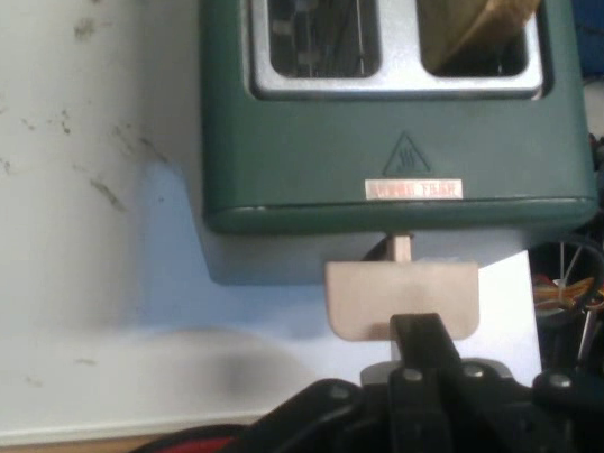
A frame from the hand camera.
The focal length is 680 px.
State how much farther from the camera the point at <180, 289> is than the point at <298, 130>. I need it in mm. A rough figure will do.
Around 142 mm
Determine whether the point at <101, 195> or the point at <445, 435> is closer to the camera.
The point at <445, 435>
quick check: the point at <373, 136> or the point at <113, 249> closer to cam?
The point at <373, 136>
